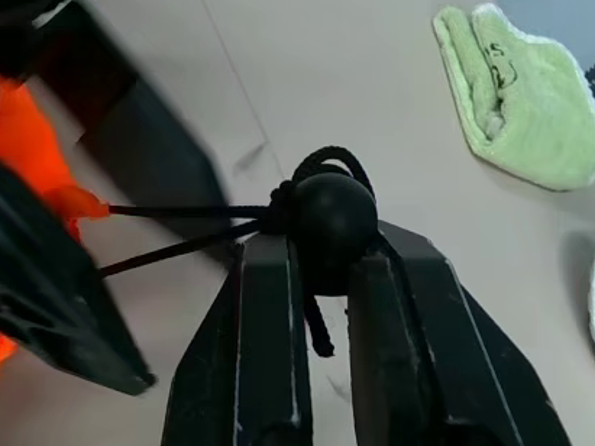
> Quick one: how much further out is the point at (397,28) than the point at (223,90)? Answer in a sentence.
Depth-wise, the point at (397,28) exceeds the point at (223,90) by 14.0 centimetres.
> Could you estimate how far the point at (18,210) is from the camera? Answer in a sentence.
The distance between the camera and the point at (18,210) comes out to 9.7 centimetres.
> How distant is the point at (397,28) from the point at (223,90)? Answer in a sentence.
The real-world distance between the point at (223,90) and the point at (397,28) is approximately 20.3 centimetres.
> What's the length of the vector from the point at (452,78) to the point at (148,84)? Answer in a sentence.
Going straight from the point at (452,78) to the point at (148,84) covers 34.8 centimetres.
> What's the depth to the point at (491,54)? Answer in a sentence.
Seen from the camera, the point at (491,54) lies at a depth of 43.3 centimetres.
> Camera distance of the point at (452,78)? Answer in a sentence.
The point at (452,78) appears at a camera distance of 44.7 centimetres.
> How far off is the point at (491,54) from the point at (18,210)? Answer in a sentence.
The distance of the point at (18,210) from the point at (491,54) is about 41.0 centimetres.
